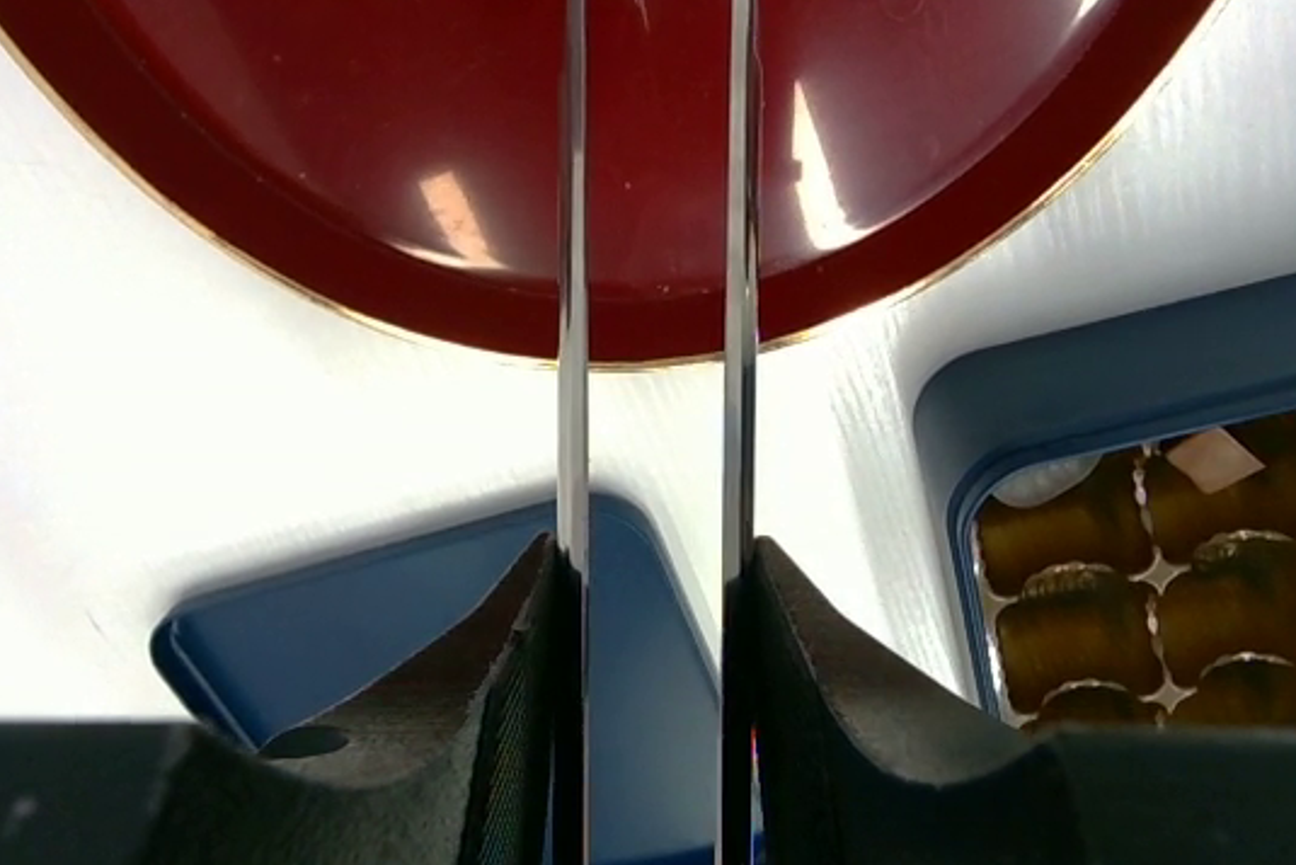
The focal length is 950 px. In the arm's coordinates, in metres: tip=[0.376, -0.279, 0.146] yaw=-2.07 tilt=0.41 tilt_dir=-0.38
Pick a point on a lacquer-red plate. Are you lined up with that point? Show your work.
Lacquer-red plate: pixel (311, 39)
Going straight down, the gripper lands at: (681, 311)
Error right in the picture ≈ -0.093 m
Error up in the picture ≈ 0.066 m
Picture right, in the arm's axes = (cos(yaw), sin(yaw)) = (cos(-2.07), sin(-2.07)) = (-0.479, -0.878)
Picture up, in the arm's axes = (-sin(yaw), cos(yaw)) = (0.878, -0.479)
Move = error right × picture right + error up × picture up = -0.093 × (-0.479, -0.878) + 0.066 × (0.878, -0.479) = (0.102, 0.050) m
Target = tip + move = (0.376, -0.279) + (0.102, 0.050) = (0.478, -0.229) m
Length of the move = √(0.102² + 0.050²) = 0.114 m
Lined up (within 0.02 m)? 0.114 ≥ 0.02, so no
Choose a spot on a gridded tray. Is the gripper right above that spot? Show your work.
Gridded tray: pixel (1280, 597)
Going straight down, the gripper lands at: (681, 311)
Error right in the picture ≈ 0.171 m
Error up in the picture ≈ -0.076 m
Picture right, in the arm's axes = (cos(yaw), sin(yaw)) = (cos(-2.07), sin(-2.07)) = (-0.479, -0.878)
Picture up, in the arm's axes = (-sin(yaw), cos(yaw)) = (0.878, -0.479)
Move = error right × picture right + error up × picture up = 0.171 × (-0.479, -0.878) + (-0.076) × (0.878, -0.479) = (-0.149, -0.114) m
Target = tip + move = (0.376, -0.279) + (-0.149, -0.114) = (0.227, -0.393) m
Length of the move = √((-0.149)² + (-0.114)²) = 0.188 m
Lined up (within 0.02 m)? 0.188 ≥ 0.02, so no
